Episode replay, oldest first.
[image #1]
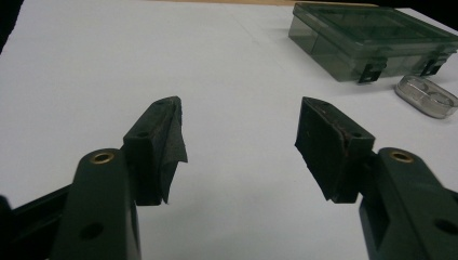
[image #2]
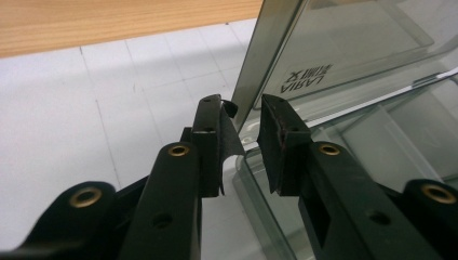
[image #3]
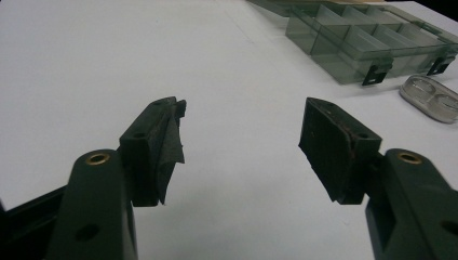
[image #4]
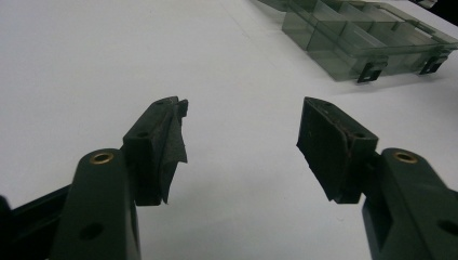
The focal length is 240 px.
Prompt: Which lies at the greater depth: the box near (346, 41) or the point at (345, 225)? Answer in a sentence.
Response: The box near (346, 41) is deeper.

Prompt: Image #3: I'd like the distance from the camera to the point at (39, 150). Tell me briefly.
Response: 15.5 cm from the camera.

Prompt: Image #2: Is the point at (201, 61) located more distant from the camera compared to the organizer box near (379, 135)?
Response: Yep

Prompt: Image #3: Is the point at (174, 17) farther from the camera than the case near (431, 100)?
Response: Yep

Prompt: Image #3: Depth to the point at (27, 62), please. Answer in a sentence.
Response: It's 21.7 cm away.

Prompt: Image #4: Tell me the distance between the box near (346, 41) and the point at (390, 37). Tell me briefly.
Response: approx 10.6 cm

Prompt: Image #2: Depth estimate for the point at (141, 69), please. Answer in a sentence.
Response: The depth is 17.4 cm.

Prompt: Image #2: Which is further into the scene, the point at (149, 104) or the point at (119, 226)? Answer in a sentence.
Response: The point at (149, 104) is farther.

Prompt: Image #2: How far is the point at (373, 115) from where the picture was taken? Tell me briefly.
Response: Looks like 14.7 cm.

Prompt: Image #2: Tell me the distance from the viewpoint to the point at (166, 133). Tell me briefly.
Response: Close to 15.5 cm.

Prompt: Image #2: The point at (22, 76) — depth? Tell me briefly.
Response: Estimated at 15.4 cm.

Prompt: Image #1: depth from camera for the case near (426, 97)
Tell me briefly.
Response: Close to 25.7 cm.

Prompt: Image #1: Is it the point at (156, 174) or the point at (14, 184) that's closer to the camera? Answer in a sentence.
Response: The point at (156, 174) is the nearer one.

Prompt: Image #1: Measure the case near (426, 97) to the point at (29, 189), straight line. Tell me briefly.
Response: 36.5 cm

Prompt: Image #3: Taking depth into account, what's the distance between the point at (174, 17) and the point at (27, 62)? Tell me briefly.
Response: Around 18.3 cm, point to point.

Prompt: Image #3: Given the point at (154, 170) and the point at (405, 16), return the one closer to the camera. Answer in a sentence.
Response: The point at (154, 170) is closer.

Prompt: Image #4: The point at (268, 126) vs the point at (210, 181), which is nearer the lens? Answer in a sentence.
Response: It's the point at (210, 181).

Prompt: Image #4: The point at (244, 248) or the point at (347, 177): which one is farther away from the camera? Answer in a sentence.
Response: I'd go with the point at (244, 248).

